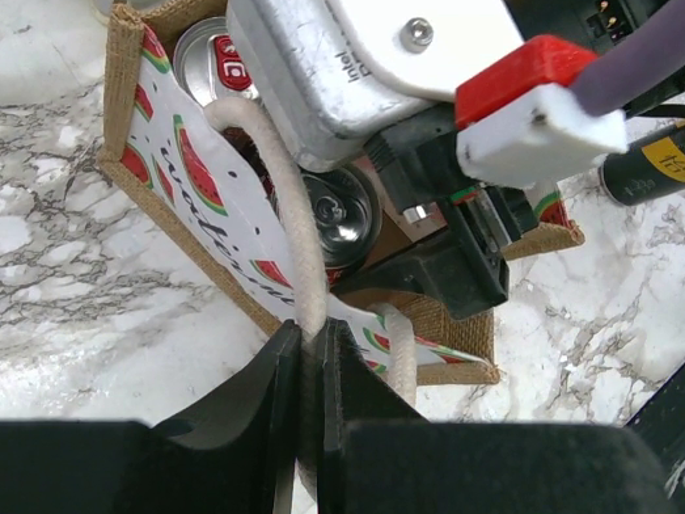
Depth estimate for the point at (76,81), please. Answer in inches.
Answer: The camera is 13 inches from the point at (76,81).
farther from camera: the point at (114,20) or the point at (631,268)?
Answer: My answer is the point at (631,268).
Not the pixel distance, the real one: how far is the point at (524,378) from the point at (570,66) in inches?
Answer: It comes to 15 inches.
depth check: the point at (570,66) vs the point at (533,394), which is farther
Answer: The point at (533,394) is more distant.
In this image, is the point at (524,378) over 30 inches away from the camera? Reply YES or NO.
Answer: NO
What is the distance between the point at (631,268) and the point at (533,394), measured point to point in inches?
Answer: Best guess: 7 inches.
